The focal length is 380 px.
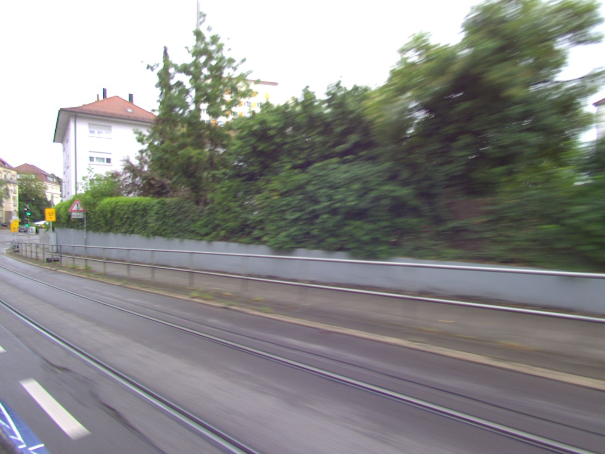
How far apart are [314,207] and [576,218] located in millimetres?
5409

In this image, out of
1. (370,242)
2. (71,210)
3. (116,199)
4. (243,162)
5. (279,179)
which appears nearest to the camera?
(370,242)

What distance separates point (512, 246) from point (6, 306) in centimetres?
1028

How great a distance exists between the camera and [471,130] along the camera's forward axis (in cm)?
694

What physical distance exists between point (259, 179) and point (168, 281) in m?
3.80

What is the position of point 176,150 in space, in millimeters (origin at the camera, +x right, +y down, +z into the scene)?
(-4395, -2603, 13195)

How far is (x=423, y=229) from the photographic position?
7.84 m

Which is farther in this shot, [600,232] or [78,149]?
[78,149]

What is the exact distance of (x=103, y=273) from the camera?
1307cm

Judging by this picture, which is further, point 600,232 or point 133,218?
point 133,218

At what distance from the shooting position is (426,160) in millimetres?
7978

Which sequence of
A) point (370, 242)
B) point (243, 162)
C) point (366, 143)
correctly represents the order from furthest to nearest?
point (243, 162) → point (366, 143) → point (370, 242)

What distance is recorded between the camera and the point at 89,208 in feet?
67.6

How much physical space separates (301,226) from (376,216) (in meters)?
2.31

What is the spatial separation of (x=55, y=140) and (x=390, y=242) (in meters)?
56.4

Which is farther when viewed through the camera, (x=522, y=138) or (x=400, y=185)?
(x=400, y=185)

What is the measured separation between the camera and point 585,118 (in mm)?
7399

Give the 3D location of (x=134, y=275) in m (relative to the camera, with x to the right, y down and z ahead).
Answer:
(-5.47, 1.53, 12.35)

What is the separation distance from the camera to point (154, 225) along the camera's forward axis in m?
15.1

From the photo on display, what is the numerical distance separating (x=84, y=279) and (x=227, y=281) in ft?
17.9

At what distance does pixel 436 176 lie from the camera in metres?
7.61

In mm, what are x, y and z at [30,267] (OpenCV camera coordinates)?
(-12289, 1764, 17180)

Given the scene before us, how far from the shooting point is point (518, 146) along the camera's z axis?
6690 mm
